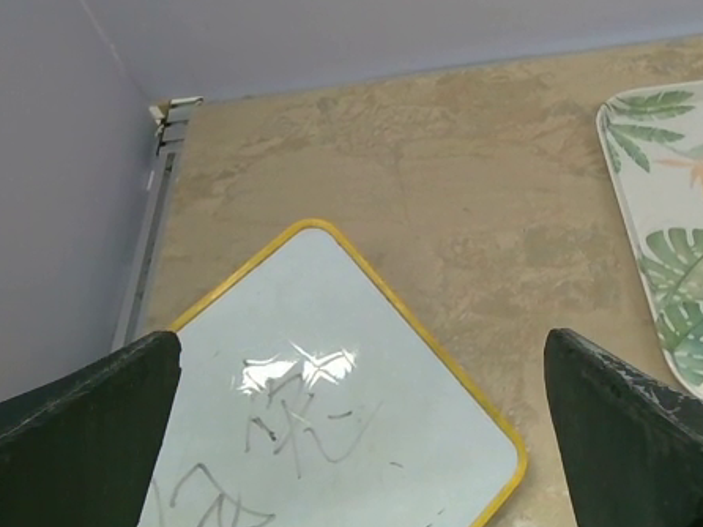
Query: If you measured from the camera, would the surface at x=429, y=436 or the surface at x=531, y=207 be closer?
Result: The surface at x=429, y=436.
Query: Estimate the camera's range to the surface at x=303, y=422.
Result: 35.6cm.
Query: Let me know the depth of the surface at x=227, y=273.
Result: 54.3cm.
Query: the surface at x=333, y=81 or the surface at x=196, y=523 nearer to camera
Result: The surface at x=196, y=523.
